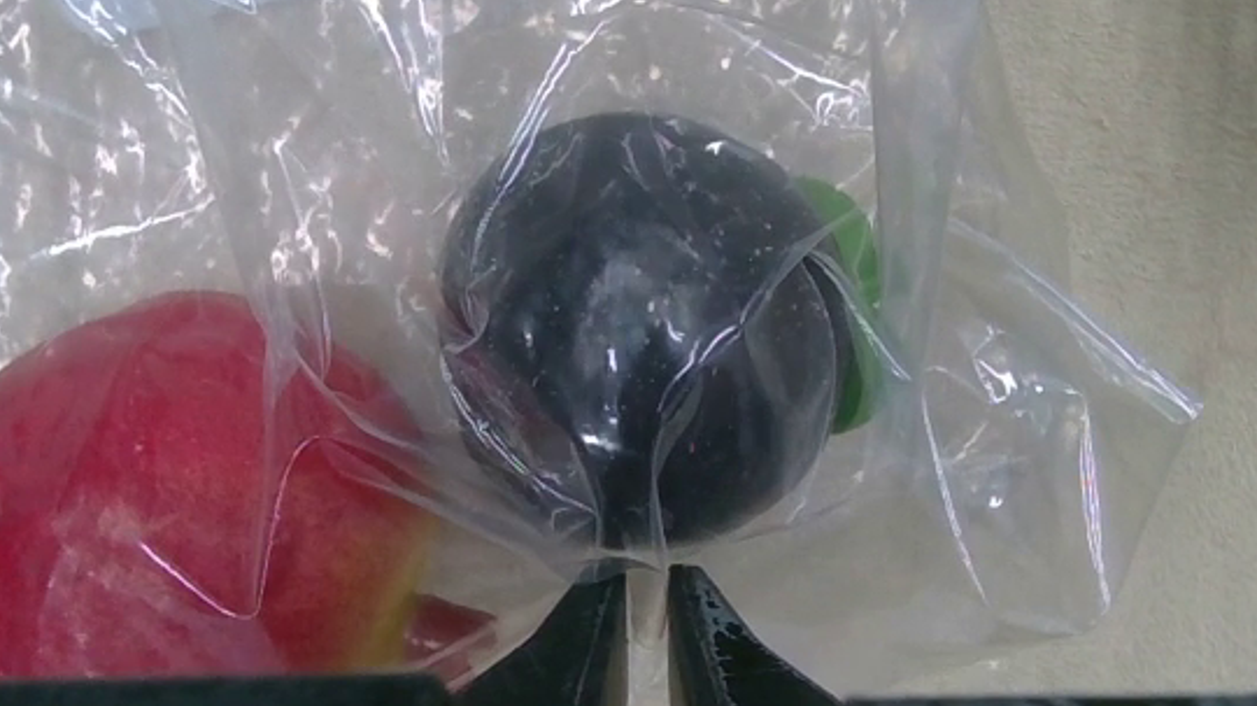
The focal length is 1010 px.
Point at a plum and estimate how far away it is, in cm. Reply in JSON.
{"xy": [636, 348], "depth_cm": 13.6}
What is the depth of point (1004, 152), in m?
0.186
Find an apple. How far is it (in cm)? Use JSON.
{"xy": [101, 476], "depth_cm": 13.0}
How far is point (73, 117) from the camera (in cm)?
17.7
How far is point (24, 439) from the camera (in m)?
0.132
